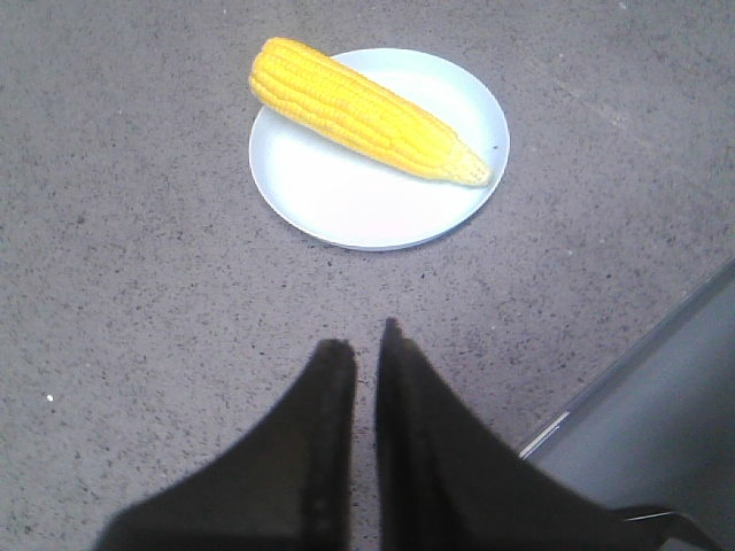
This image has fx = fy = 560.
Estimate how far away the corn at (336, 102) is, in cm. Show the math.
Actual size ≈ 18.0 cm
Edges: (255, 59), (487, 182)
Size in pixels = √((487 − 255)² + (182 − 59)²) = 263 px
Distance = focal length × actual size ÷ size in pixels = 560 × 18.0 ÷ 263 = 38.3 cm
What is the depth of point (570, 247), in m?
0.366
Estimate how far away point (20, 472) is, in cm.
31.4
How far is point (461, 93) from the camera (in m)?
0.428
